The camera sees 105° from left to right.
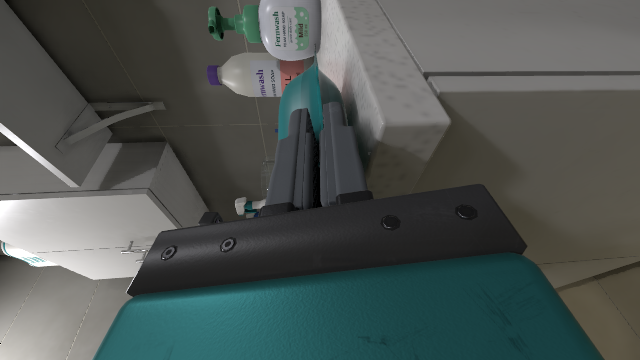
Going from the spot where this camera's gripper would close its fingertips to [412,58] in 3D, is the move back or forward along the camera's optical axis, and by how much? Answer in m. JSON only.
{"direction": "forward", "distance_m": 0.024}

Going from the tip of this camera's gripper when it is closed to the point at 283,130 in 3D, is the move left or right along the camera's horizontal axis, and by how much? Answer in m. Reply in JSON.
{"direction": "left", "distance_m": 0.026}

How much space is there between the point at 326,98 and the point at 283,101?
0.115ft

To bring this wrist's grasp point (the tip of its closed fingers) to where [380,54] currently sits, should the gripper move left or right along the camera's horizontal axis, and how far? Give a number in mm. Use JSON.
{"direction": "right", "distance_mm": 42}

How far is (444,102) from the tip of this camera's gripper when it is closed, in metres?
0.081

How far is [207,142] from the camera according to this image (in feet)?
2.663

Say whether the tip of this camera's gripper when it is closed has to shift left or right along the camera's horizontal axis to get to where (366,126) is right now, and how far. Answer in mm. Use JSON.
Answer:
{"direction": "right", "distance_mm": 29}

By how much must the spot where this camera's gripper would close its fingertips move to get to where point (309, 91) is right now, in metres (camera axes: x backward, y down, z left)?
(-0.028, -0.031, 0.008)

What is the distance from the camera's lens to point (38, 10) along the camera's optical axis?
49.7 centimetres

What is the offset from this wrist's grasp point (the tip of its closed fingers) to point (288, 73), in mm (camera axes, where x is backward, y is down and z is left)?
(-320, -169, 60)

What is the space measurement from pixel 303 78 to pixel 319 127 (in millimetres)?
57

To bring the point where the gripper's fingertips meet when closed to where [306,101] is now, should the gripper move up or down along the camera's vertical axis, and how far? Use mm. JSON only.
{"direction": "up", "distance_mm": 23}

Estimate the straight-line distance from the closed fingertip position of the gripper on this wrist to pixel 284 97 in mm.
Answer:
60

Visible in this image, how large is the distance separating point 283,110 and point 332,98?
3.8cm

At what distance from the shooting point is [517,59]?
0.177 m

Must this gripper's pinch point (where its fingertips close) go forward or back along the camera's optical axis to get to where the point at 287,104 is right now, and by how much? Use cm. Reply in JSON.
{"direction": "forward", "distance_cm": 3.6}

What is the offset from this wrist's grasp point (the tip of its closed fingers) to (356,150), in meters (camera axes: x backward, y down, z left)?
(0.048, 0.020, -0.015)

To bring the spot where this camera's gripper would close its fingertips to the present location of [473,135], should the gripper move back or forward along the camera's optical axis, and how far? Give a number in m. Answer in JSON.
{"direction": "forward", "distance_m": 0.034}

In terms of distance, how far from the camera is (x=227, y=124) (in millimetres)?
762

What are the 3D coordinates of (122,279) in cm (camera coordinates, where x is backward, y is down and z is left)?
(-125.4, 50.2, 99.7)
